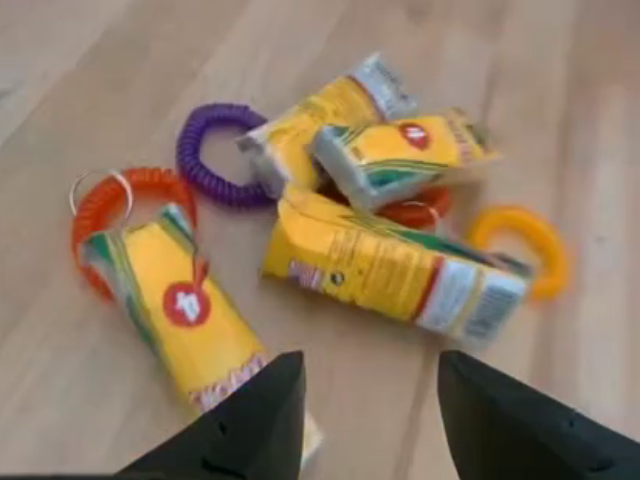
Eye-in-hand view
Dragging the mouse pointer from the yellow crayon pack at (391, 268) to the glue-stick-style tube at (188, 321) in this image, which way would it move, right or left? left
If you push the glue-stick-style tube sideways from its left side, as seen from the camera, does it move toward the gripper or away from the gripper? toward the gripper
